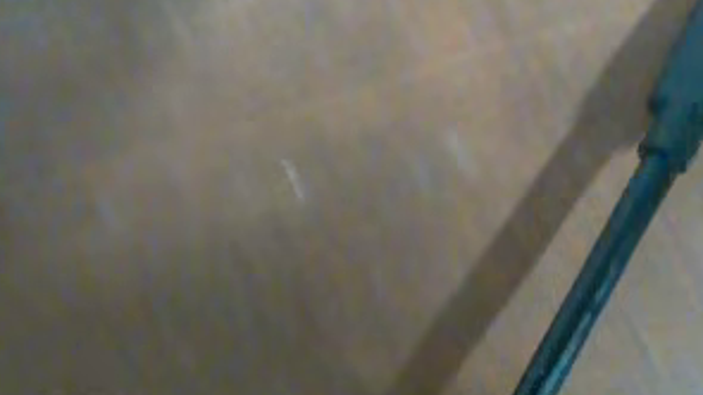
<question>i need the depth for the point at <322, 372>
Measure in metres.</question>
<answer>0.107 metres</answer>
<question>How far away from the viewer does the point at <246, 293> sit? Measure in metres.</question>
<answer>0.111 metres</answer>
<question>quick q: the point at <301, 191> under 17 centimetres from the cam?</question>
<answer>yes</answer>
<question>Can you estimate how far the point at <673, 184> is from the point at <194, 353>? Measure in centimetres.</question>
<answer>7.0 centimetres</answer>
